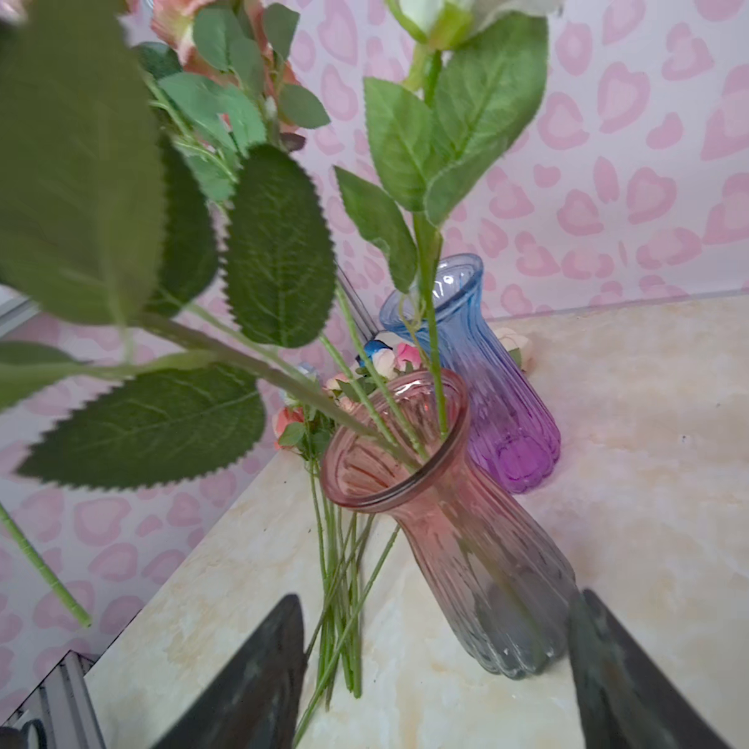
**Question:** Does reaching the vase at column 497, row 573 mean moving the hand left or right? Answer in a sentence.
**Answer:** To grasp the vase at column 497, row 573, the jaws have to slide right.

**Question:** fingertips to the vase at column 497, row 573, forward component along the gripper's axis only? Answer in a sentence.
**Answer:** For the fingertips to be even with the vase at column 497, row 573, the arm must advance 127 mm.

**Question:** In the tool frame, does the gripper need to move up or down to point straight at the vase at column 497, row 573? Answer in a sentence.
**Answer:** In gripper coordinates, pointing straight at the vase at column 497, row 573 requires the gripper to move down.

